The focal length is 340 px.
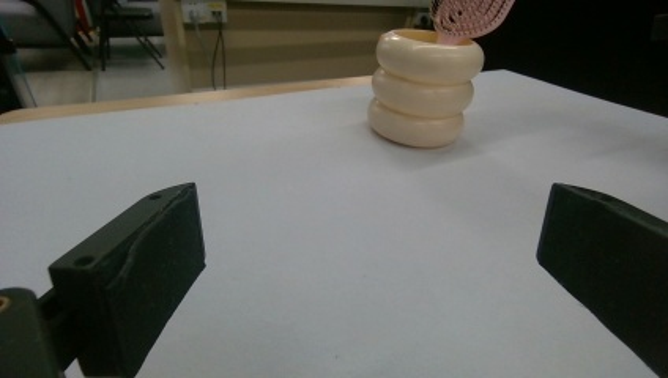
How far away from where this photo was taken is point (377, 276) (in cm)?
20.3

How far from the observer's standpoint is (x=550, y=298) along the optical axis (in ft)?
0.65

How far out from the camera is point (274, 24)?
4.923 ft

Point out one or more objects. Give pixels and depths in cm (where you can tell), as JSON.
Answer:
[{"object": "holder", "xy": [426, 88], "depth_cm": 31.4}, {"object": "brush", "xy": [475, 18]}]

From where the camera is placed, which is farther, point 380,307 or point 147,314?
point 380,307

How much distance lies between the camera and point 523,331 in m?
0.18

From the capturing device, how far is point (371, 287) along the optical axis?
196 mm

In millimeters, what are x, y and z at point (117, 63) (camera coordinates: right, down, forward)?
(-1832, -1062, 2867)

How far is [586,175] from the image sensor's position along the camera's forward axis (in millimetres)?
332

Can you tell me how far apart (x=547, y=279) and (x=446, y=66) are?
0.19 metres

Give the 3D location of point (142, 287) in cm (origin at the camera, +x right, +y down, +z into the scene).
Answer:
(-3.7, 1.9, 6.5)

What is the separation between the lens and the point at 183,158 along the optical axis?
0.30 metres

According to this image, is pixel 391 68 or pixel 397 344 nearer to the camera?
pixel 397 344

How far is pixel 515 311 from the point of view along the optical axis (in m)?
0.19

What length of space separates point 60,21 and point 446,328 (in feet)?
11.62

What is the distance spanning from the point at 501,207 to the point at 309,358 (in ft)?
0.65

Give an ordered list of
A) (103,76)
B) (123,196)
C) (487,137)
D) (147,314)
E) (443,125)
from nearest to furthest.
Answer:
(147,314) → (123,196) → (443,125) → (487,137) → (103,76)

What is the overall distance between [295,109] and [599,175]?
0.33m
